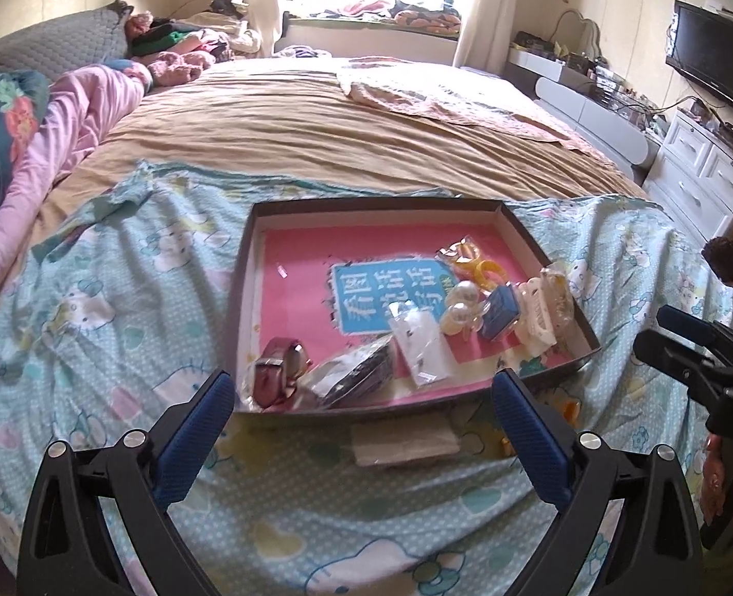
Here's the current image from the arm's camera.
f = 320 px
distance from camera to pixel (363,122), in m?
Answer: 0.598 m
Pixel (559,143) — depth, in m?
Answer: 0.689 m
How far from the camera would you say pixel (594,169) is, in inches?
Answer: 24.0 in
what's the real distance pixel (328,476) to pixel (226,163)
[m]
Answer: 0.478 m
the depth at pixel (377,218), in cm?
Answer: 35.3 cm
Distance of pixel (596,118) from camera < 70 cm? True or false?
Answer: False
